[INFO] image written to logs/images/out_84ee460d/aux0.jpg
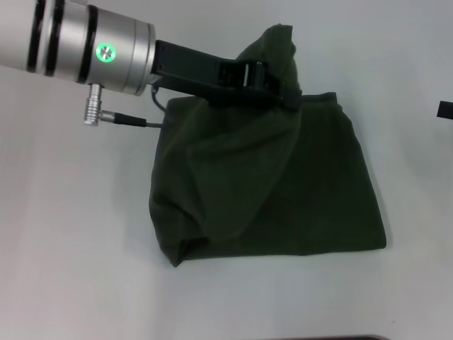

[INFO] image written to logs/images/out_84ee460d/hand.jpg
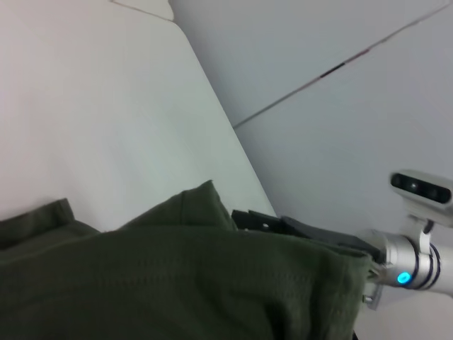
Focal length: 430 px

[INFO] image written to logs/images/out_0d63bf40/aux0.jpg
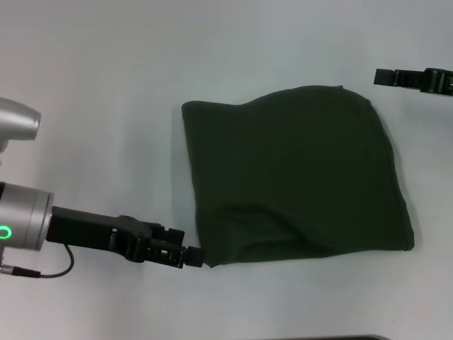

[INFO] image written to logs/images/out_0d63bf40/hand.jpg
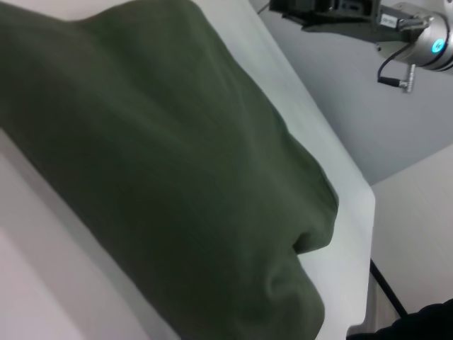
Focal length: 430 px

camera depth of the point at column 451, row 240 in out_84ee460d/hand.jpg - 0.681 m
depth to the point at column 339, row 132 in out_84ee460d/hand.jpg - 0.722 m
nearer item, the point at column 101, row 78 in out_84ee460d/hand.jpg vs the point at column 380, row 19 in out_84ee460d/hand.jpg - the point at column 101, row 78 in out_84ee460d/hand.jpg
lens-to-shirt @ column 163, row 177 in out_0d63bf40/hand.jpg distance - 0.197 m
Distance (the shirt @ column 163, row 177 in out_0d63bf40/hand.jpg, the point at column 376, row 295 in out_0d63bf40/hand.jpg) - 2.940 m
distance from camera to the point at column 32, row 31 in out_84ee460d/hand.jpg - 0.425 m
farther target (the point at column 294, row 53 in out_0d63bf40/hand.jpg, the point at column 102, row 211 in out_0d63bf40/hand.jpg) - the point at column 294, row 53 in out_0d63bf40/hand.jpg
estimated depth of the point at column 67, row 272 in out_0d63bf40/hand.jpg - 0.184 m
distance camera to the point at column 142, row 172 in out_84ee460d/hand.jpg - 0.473 m
